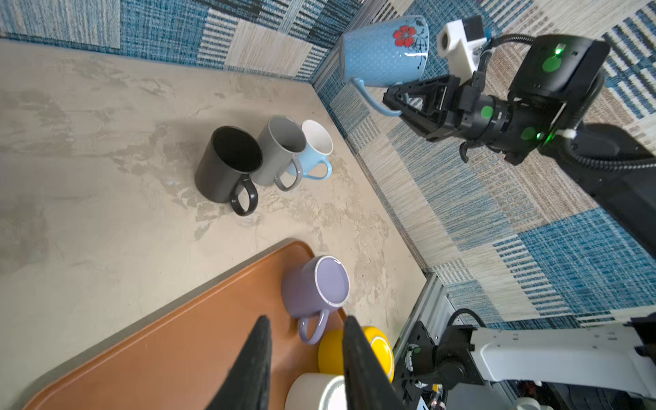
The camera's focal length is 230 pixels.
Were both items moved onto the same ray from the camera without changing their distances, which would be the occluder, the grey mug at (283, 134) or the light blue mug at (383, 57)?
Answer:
The light blue mug
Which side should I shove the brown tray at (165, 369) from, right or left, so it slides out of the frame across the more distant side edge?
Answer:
Left
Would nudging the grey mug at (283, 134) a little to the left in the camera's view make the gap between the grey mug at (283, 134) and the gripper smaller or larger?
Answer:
Larger
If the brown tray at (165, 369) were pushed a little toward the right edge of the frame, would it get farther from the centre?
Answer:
No
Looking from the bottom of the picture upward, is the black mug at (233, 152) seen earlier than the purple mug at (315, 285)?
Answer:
No
